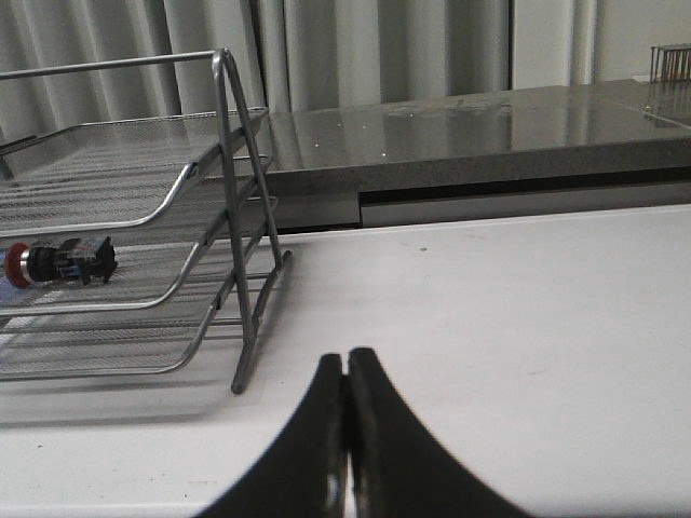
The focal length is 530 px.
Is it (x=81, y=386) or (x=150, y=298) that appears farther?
(x=81, y=386)

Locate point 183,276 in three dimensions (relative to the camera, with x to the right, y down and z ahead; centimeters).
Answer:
(-11.7, 2.2, 39.3)

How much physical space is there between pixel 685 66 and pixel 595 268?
2.708ft

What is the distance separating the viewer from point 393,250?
2.216 feet

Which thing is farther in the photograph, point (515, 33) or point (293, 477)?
point (515, 33)

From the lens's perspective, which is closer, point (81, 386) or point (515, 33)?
point (81, 386)

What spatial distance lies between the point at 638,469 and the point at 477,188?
0.464 metres

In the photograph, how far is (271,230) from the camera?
62.1cm

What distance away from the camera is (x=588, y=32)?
115.2cm

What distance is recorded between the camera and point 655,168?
0.697 meters

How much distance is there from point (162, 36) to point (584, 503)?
127.0 cm

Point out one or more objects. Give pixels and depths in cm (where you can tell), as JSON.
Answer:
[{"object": "button", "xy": [59, 263], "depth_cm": 43.2}, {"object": "rack", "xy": [162, 227]}]

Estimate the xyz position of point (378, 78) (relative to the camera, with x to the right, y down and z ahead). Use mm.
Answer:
(84, -390, 1236)

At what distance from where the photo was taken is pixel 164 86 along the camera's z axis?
51.12 inches

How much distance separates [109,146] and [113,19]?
737mm

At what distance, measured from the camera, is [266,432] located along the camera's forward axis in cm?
39.7

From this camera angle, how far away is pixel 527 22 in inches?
45.91

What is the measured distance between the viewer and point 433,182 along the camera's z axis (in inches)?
28.30
